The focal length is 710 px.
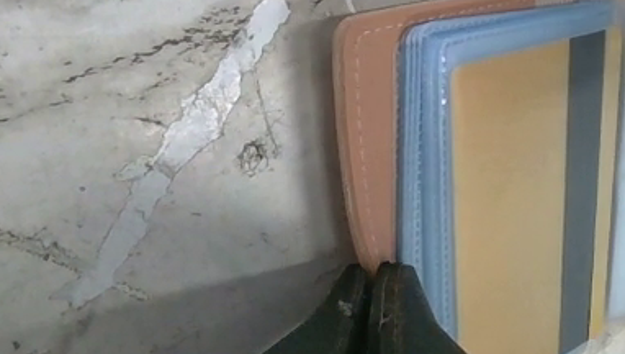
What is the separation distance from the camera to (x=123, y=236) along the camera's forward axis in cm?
12.7

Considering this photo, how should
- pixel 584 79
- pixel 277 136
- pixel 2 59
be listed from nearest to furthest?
pixel 2 59 → pixel 277 136 → pixel 584 79

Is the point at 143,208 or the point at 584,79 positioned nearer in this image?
the point at 143,208

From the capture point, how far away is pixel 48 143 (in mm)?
117

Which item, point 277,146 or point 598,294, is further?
point 598,294

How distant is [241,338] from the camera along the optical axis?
145mm

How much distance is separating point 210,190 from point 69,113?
0.028 meters

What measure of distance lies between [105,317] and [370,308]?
47 mm

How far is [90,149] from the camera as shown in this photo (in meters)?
0.120

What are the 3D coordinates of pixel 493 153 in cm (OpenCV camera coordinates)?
(3.9, -0.5, 14.9)

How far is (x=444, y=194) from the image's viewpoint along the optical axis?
144 mm

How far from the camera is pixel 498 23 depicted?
0.463 ft

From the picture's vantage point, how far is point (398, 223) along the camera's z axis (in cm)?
14.4

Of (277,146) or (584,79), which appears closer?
(277,146)

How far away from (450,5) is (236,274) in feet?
0.223

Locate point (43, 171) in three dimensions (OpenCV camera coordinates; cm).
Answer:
(-4.1, -0.1, 11.7)

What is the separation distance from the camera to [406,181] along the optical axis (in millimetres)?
141

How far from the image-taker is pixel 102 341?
13.0 cm

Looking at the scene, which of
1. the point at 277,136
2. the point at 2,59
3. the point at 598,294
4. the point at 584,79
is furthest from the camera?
the point at 598,294

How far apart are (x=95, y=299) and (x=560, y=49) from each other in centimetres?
10.7

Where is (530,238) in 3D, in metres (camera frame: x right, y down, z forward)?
(0.052, 0.015, 0.163)

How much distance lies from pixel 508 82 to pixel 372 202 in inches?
1.53
